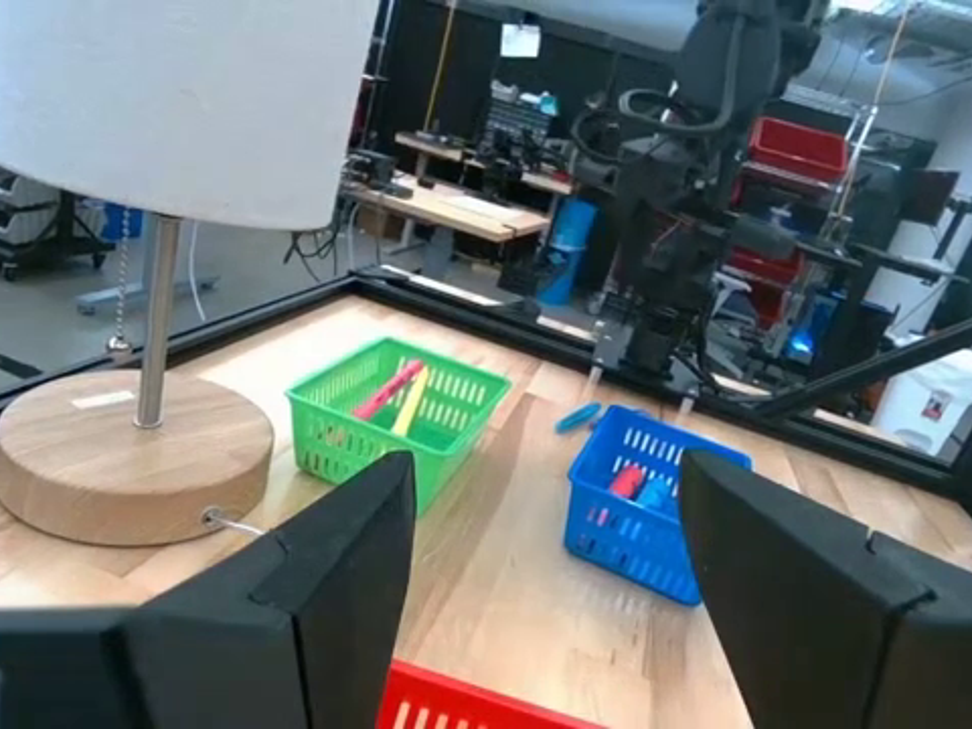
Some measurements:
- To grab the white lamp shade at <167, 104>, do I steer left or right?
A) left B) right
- A
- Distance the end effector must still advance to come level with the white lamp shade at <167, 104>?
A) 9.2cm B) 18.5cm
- B
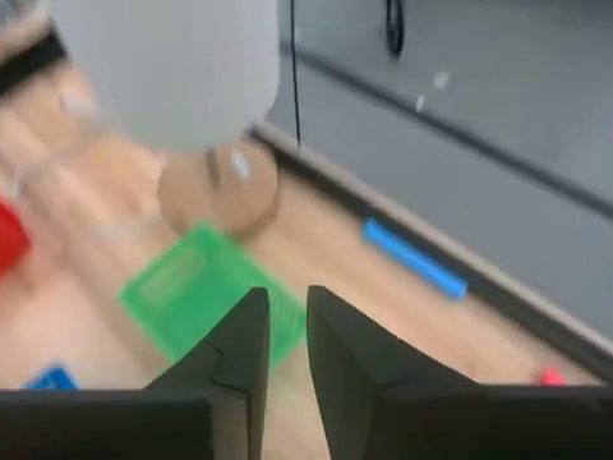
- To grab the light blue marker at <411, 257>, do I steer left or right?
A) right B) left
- A
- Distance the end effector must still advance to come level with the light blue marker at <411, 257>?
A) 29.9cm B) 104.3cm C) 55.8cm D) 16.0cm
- A
